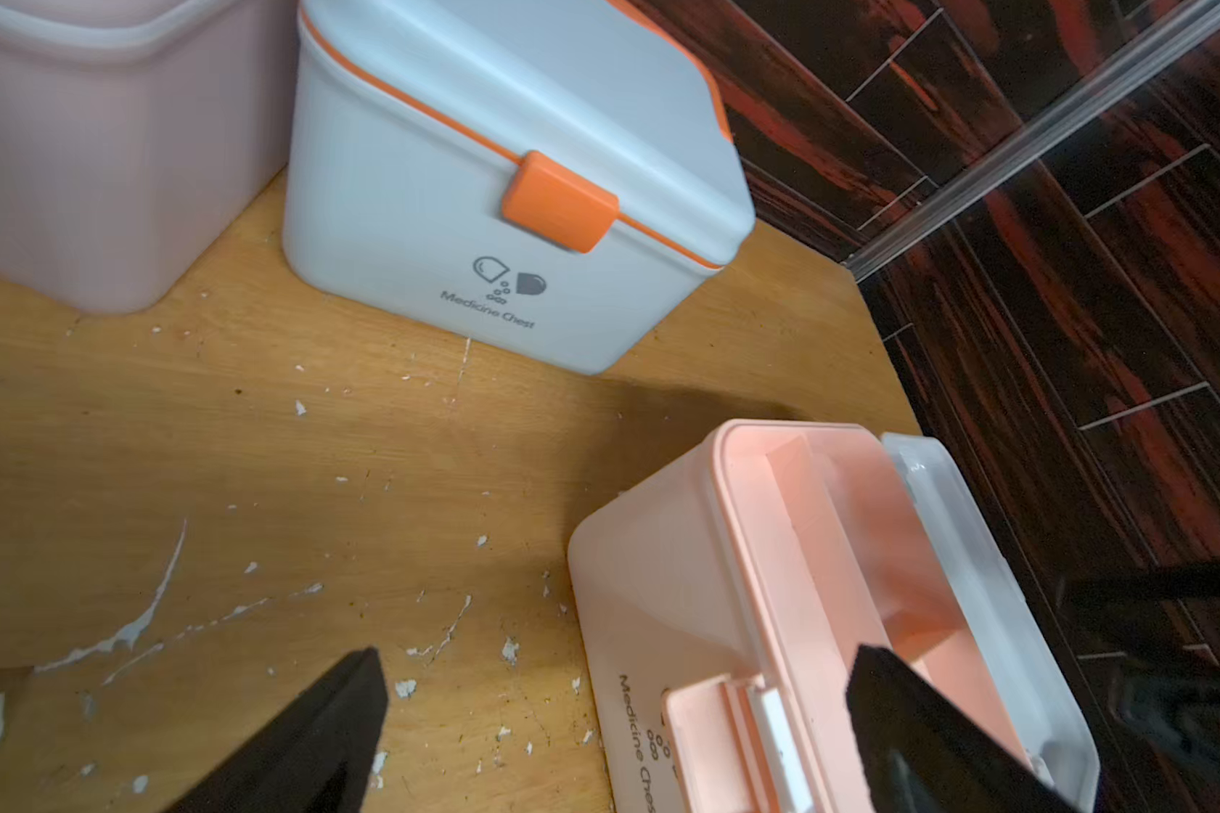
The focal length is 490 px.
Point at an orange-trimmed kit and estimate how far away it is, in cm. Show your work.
Pixel: (497, 183)
Opposite edges: (291, 145), (744, 177)
Span in the image = √((744 - 291)² + (177 - 145)²) = 454 px
True span ≈ 21.3 cm
Distance from the camera = focal length × true span / span in the image = 490 × 21.3 / 454 = 23.0 cm
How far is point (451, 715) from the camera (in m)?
0.218
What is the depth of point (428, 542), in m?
0.244
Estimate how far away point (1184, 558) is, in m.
0.511
